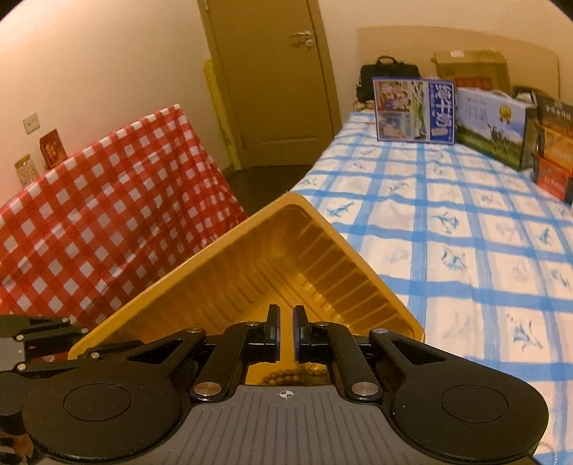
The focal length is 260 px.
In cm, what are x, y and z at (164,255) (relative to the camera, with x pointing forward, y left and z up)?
(69.7, 33.7, -2.4)

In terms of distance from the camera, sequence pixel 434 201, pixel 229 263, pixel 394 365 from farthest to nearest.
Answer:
pixel 434 201, pixel 229 263, pixel 394 365

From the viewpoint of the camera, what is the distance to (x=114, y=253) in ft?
1.789

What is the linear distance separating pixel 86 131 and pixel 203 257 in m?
1.507

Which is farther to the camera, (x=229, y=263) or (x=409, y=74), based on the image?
(x=409, y=74)

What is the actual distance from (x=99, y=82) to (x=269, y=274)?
164.7 cm

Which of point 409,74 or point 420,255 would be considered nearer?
point 420,255

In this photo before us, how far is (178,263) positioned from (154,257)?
103 millimetres

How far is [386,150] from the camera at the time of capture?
756mm

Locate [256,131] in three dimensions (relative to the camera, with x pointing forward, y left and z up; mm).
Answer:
(2055, 238, 946)

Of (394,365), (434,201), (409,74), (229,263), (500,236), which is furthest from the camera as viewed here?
(409,74)

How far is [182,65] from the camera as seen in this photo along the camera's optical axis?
155.1 cm

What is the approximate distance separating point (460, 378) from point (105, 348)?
218 millimetres

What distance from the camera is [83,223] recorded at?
48.1 centimetres

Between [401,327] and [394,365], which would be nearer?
[394,365]

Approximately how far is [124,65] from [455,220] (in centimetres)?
186.5

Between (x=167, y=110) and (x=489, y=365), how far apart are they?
923 millimetres

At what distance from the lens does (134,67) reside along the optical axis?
123.1 cm

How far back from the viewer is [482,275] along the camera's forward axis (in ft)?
1.057

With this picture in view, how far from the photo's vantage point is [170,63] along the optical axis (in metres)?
1.455

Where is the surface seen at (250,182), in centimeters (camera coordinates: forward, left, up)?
(203.2, 26.9, 49.5)

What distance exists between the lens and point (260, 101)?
186.0 cm

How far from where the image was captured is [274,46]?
4.991 feet
